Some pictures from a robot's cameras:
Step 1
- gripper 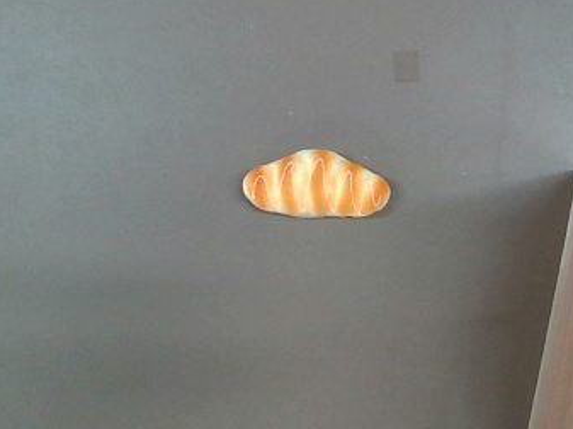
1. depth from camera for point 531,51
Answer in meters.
Around 0.604 metres.
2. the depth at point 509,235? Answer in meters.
Around 0.618 metres.
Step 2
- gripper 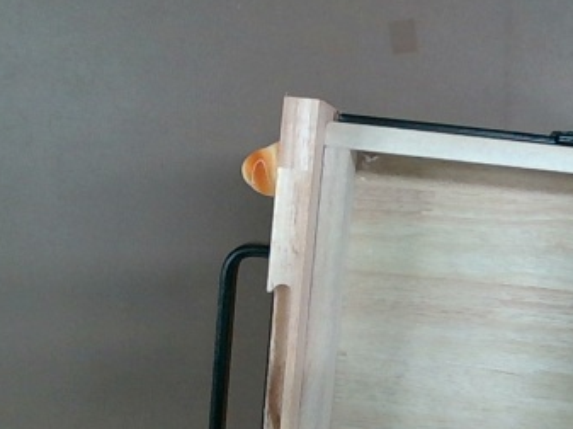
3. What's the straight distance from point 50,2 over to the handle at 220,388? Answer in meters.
Around 0.430 metres.
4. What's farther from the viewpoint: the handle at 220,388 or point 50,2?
Point 50,2.
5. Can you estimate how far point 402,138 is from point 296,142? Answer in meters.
Around 0.059 metres.
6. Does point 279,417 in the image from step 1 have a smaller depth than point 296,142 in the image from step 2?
No.
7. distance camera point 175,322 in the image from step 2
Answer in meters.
Around 0.657 metres.
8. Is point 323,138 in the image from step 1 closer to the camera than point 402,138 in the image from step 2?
No.
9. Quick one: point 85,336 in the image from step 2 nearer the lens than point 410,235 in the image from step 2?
No.
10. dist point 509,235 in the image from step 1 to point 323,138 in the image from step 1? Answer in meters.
Around 0.203 metres.
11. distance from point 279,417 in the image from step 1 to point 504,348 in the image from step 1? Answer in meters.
Around 0.233 metres.
